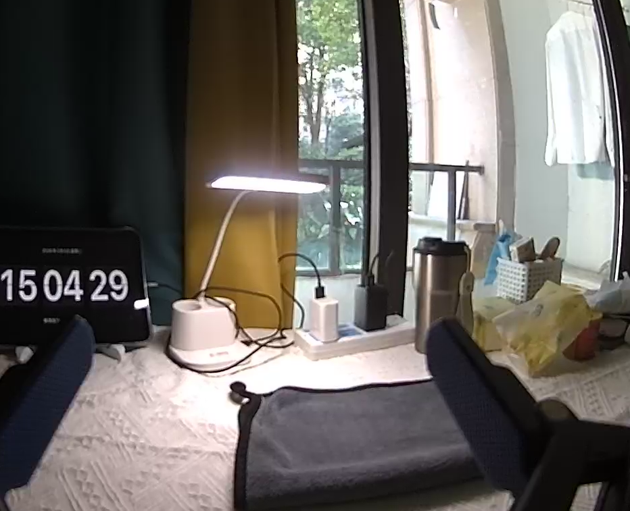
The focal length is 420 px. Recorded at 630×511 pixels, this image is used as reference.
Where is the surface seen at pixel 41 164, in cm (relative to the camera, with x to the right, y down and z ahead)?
(-41.8, -13.3, 52.6)

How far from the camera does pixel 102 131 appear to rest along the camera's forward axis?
545 millimetres

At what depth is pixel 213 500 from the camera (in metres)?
0.271

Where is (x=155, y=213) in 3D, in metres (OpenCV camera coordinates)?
(-0.242, -0.061, 0.595)

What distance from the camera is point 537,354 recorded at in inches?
18.63

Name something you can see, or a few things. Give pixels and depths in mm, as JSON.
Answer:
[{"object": "tablet", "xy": [66, 287], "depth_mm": 505}, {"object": "cylindrical brushed-steel tumbler", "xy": [438, 291], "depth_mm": 568}, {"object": "white power strip", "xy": [353, 338], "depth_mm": 598}, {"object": "white desk lamp", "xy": [201, 325], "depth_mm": 549}]

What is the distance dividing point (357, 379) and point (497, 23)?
2553mm

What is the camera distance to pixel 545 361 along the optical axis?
1.523 feet

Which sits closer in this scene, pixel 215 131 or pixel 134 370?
pixel 134 370

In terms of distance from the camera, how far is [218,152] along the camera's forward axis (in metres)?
0.558

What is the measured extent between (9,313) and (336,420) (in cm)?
44.0

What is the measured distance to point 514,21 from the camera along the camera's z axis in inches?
82.47

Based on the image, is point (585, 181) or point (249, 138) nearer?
point (249, 138)

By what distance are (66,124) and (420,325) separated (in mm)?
615

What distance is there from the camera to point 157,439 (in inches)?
13.45

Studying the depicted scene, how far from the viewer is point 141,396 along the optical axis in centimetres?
41.3

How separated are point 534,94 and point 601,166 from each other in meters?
0.689

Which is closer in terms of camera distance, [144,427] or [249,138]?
[144,427]
